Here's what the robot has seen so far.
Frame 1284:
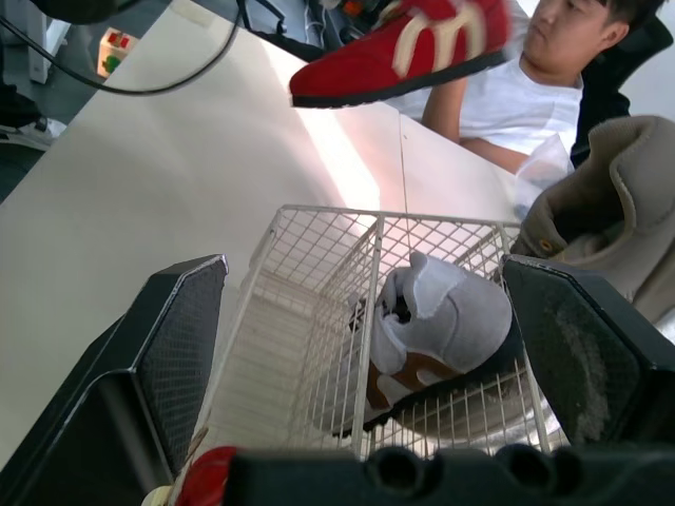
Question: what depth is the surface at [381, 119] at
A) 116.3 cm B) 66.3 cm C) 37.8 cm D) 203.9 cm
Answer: B

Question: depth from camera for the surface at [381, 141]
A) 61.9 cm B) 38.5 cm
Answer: A

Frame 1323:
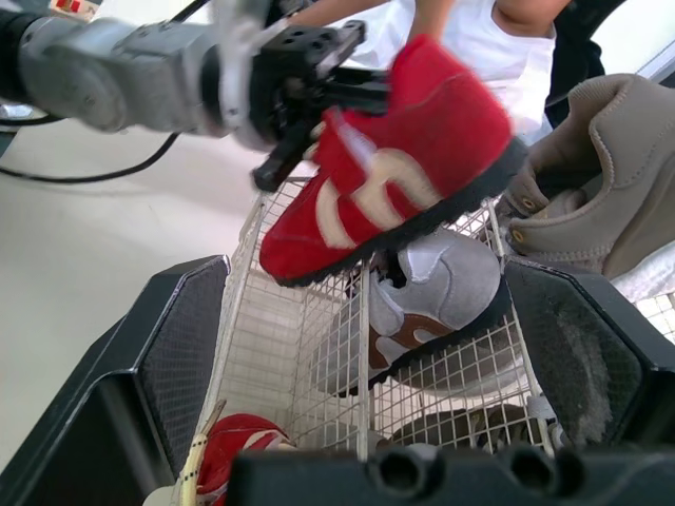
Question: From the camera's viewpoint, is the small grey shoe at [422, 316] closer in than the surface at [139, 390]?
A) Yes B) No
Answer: B

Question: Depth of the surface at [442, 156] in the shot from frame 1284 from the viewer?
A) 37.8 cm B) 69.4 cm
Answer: B

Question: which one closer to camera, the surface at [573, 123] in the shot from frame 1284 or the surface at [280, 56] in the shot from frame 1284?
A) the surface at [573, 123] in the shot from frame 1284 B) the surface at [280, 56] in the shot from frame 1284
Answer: B

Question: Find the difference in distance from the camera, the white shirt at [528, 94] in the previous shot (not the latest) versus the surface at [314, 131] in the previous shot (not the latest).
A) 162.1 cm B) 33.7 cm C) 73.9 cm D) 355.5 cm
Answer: B

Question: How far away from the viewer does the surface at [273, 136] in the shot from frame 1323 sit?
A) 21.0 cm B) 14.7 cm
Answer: A

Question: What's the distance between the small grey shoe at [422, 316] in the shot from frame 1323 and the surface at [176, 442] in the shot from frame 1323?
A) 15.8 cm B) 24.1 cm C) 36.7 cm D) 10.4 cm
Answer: A

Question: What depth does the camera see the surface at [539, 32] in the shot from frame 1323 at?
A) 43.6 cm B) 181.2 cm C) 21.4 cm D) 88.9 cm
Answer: D

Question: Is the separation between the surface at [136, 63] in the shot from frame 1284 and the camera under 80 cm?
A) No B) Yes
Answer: B

